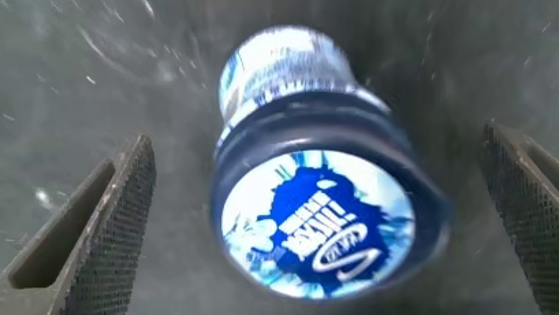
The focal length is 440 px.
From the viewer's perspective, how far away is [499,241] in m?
0.207

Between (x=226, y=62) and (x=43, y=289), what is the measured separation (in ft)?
0.333

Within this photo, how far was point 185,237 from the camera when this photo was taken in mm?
190

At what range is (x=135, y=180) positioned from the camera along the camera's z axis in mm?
106

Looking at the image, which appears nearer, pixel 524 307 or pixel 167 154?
pixel 167 154

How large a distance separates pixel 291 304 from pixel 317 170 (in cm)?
14.5

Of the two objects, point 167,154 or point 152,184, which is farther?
point 167,154

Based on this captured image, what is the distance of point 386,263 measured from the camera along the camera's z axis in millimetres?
97

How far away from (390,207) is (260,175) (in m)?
0.027

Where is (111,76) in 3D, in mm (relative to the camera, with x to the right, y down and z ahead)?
(-59, -28, 154)

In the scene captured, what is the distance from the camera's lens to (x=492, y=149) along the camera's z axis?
0.111 meters

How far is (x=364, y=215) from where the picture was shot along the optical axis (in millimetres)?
90

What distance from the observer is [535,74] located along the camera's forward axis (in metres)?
0.169

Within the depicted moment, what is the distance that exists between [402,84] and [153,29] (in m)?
0.091

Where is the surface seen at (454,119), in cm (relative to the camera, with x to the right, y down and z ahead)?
(7.0, -1.5, 17.5)

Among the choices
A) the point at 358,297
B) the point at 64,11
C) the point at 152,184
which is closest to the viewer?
the point at 152,184

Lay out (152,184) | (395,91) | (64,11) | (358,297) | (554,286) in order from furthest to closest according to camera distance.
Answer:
(358,297) → (395,91) → (64,11) → (152,184) → (554,286)

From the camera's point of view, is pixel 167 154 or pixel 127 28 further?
pixel 167 154

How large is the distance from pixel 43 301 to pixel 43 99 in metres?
0.105

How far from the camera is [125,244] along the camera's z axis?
99mm

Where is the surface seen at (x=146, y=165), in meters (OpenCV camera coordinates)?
(-0.034, 0.002, 0.114)

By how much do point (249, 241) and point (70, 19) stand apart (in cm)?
10.2

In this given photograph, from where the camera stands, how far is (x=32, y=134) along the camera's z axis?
0.162m
